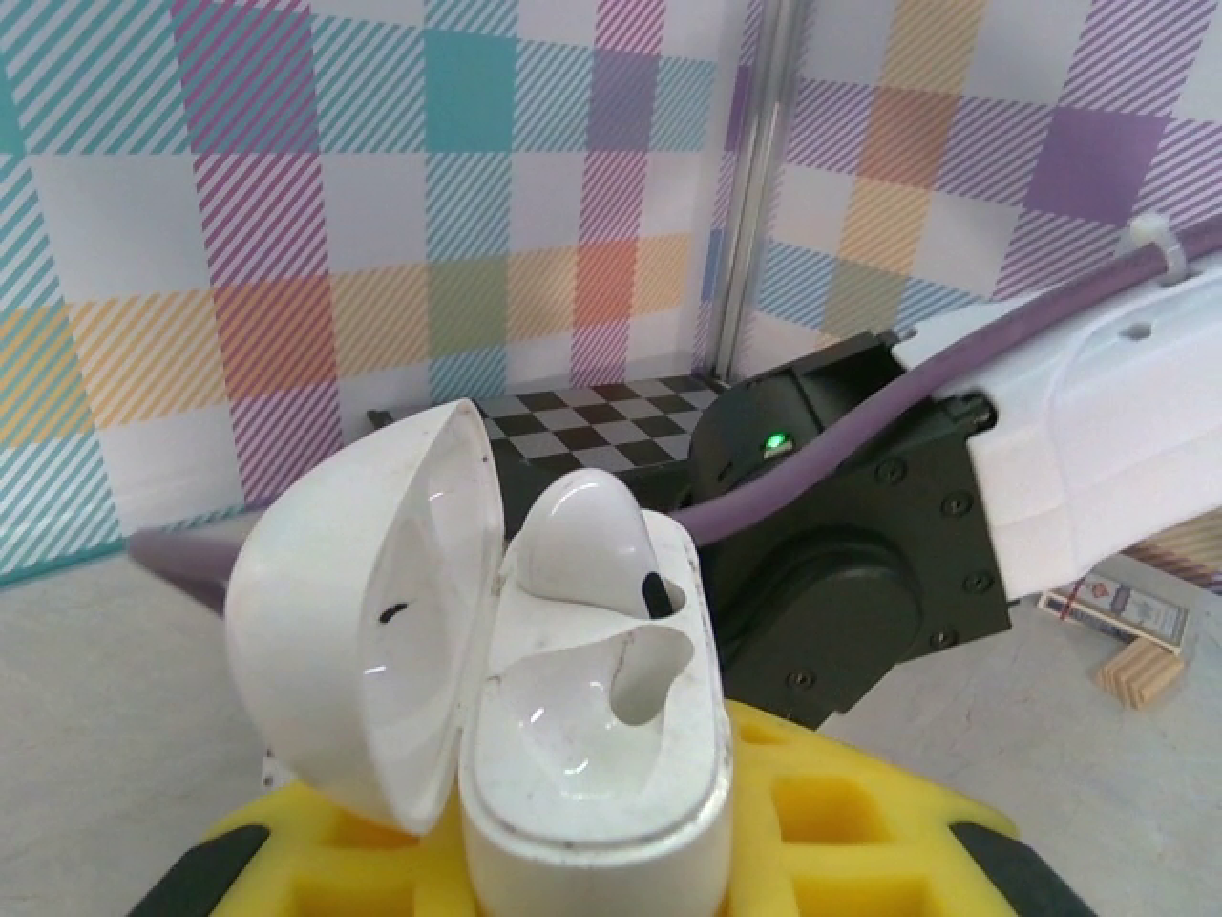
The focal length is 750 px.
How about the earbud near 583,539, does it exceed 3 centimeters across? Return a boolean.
False

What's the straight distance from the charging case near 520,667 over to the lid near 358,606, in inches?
Approx. 0.7 inches.

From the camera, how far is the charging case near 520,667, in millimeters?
Approx. 62 millimeters.

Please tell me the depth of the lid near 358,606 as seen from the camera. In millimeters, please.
Approx. 49 millimeters.

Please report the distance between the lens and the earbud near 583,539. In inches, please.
Approx. 2.8 inches.

